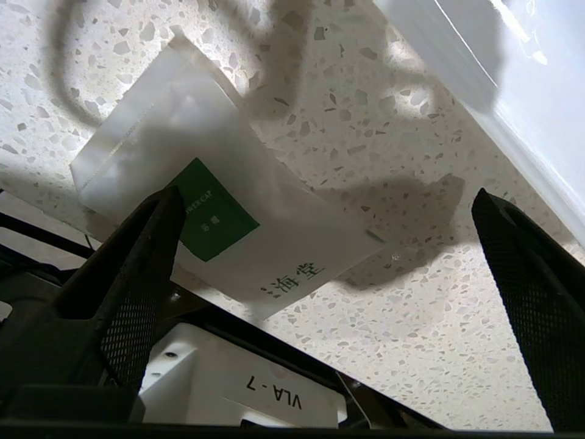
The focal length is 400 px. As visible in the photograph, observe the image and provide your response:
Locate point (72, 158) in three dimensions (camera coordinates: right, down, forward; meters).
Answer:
(-0.076, -0.021, 0.137)

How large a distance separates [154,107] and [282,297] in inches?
3.23

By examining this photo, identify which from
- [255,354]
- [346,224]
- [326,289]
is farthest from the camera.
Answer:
[255,354]

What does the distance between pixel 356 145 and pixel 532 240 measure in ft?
0.196

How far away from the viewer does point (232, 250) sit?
0.444ft

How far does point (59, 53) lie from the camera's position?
0.116 meters

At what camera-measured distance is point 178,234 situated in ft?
0.421

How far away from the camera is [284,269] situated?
141mm

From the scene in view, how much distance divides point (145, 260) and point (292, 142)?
0.060 metres

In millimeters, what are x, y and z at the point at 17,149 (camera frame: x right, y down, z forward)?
(-92, -23, 134)

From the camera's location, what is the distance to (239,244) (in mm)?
133

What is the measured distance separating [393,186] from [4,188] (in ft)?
0.459

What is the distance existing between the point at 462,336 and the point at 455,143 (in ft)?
0.363

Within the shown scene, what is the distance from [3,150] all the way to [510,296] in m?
0.168

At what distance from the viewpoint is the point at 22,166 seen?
0.138m

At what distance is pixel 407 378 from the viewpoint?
8.69 inches

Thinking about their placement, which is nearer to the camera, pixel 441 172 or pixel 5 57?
pixel 5 57

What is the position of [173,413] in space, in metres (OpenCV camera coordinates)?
(-0.092, 0.150, 0.305)

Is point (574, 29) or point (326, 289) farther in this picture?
point (574, 29)

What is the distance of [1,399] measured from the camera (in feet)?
0.214

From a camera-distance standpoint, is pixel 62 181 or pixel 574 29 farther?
pixel 574 29

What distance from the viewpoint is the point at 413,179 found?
0.464 feet

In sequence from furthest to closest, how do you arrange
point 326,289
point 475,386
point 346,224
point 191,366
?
point 191,366, point 475,386, point 326,289, point 346,224
